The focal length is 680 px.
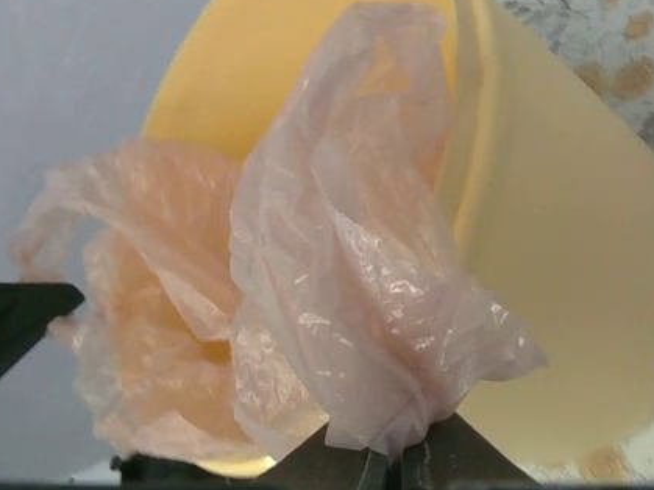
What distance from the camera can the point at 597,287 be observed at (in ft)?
0.870

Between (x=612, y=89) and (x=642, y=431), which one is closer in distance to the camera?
(x=642, y=431)

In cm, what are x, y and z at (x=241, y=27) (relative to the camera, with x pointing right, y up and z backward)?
(-4.1, 10.8, -35.0)

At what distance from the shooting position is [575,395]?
0.968 ft

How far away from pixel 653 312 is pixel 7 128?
607 millimetres

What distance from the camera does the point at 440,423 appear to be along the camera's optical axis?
0.321 ft

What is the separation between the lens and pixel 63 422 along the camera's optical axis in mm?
790

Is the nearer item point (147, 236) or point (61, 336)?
point (147, 236)

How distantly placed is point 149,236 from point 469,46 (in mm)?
176

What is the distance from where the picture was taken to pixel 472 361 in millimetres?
110

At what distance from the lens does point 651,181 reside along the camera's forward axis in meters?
0.301

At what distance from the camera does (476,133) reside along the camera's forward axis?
7.97 inches

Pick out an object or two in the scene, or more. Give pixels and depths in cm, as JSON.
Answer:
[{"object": "bin", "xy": [578, 247], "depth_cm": 24.9}, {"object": "bag", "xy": [344, 262], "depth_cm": 11.7}]

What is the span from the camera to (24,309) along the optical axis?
16.01 inches

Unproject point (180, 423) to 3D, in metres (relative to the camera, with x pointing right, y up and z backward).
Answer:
(-0.057, -0.071, -0.272)

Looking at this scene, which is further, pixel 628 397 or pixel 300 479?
pixel 628 397

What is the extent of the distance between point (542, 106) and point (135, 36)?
57.6 centimetres

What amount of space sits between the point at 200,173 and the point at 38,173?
0.430 metres
